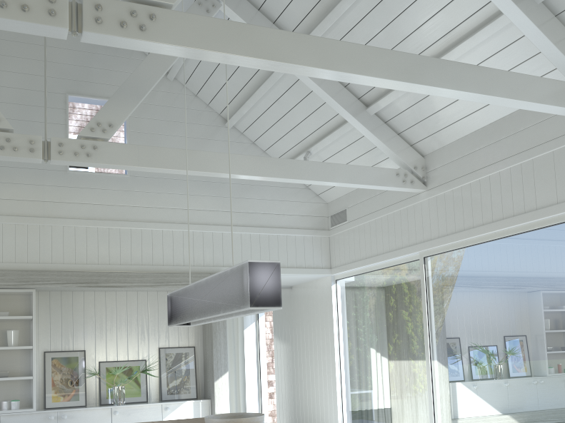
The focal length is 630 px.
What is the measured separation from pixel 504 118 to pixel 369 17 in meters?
1.58

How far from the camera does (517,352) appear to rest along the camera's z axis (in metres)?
5.76

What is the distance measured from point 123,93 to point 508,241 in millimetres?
3841

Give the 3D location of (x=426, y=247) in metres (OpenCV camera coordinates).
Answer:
(1.60, 0.41, 7.07)

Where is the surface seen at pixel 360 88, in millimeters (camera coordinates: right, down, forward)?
(823, -1286, 6915)

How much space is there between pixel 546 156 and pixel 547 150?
6 cm

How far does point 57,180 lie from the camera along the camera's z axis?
7.76m

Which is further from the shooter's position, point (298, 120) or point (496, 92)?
point (298, 120)

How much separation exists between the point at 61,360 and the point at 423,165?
16.2 ft

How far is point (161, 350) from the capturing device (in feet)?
26.7

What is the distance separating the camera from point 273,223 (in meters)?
8.83

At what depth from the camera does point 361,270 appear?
8.40m

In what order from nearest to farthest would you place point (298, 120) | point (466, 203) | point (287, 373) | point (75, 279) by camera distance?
point (466, 203) < point (75, 279) < point (298, 120) < point (287, 373)

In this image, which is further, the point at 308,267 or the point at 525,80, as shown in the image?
the point at 308,267

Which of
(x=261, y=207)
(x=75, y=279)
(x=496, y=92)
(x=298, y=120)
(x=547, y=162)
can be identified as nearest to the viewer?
(x=496, y=92)

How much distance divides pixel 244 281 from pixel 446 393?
392cm

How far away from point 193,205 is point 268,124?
1.45 metres

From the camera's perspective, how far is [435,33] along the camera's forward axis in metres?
5.82

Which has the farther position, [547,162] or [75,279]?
[75,279]

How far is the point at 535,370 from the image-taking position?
5.55 m

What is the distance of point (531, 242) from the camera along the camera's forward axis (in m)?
5.75

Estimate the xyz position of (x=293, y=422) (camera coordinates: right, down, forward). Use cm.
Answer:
(18, 342, 989)

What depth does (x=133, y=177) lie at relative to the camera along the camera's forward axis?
8.16 meters
